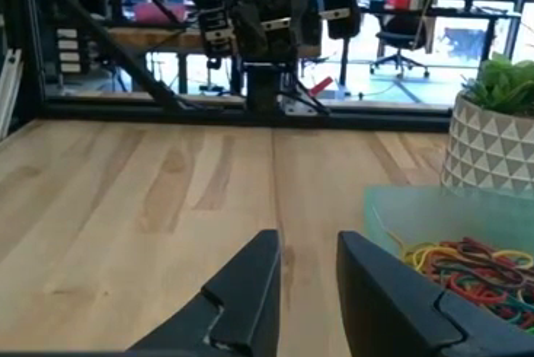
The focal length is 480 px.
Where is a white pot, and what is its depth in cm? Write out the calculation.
Location: (514, 155)
Edges: (517, 194), (526, 119)
Size in pixels = √((526 - 517)² + (194 - 119)²) = 76 px
Real size ≈ 6.8 cm
Distance from the camera = focal length × real size / size in pixels = 480 × 6.8 / 76 = 42.9 cm
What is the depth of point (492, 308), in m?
0.318
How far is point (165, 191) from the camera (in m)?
0.526
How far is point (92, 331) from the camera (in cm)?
32.3
